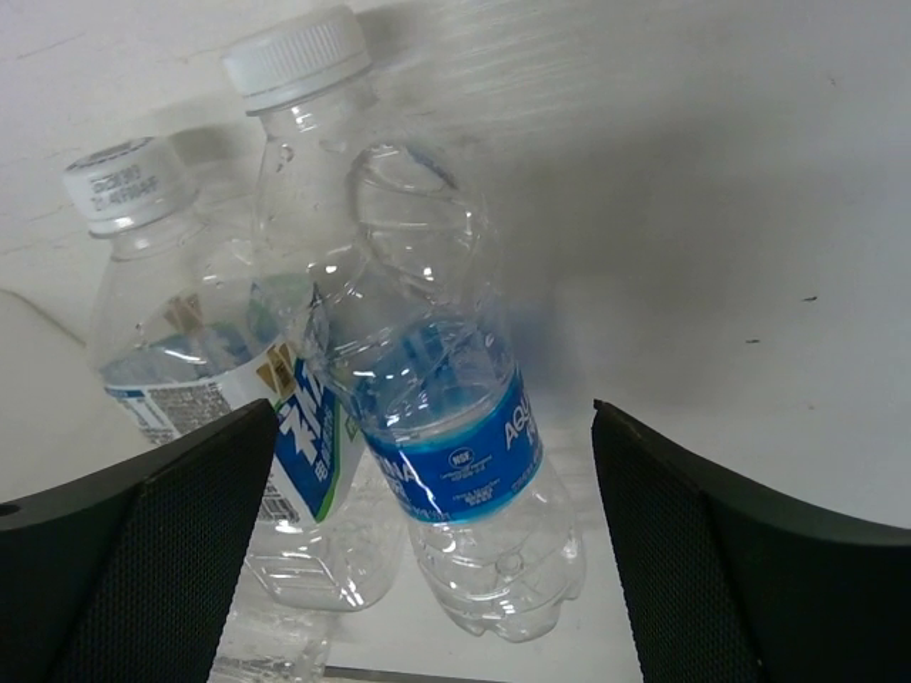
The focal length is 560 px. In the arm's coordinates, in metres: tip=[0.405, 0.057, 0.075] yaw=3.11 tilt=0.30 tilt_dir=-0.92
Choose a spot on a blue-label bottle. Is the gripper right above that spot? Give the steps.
Blue-label bottle: pixel (441, 427)
Going straight down, the gripper lands at: (442, 382)
Gap right in the picture ≈ 0.001 m
Gap up in the picture ≈ -0.012 m
Picture right, in the arm's axes = (cos(yaw), sin(yaw)) = (cos(3.11), sin(3.11)) = (-1.000, 0.032)
Picture up, in the arm's axes = (-sin(yaw), cos(yaw)) = (-0.032, -1.000)
Move = gap right × picture right + gap up × picture up = 0.001 × (-1.000, 0.032) + (-0.012) × (-0.032, -1.000) = (-0.001, 0.012) m
Goal = tip + move = (0.405, 0.057) + (-0.001, 0.012) = (0.404, 0.069) m
Distance to move = √((-0.001)² + 0.012²) = 0.012 m
Lined up (within 0.02 m)? 0.012 < 0.02, so yes
